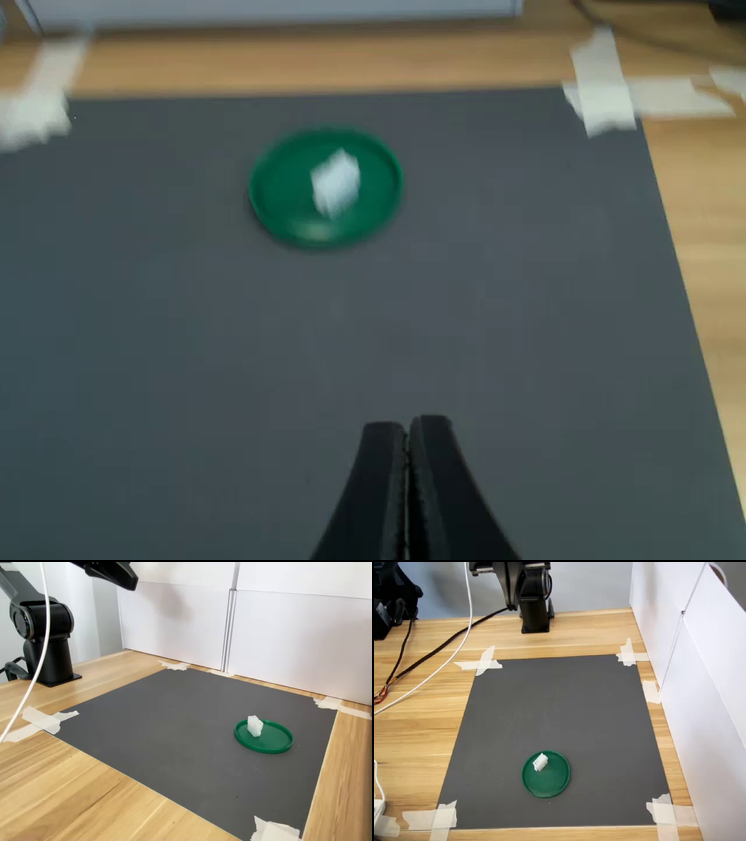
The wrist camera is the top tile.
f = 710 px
1. Could a parallel gripper set to 2.4 inches close around the lid at 286,215? (yes/no)
No
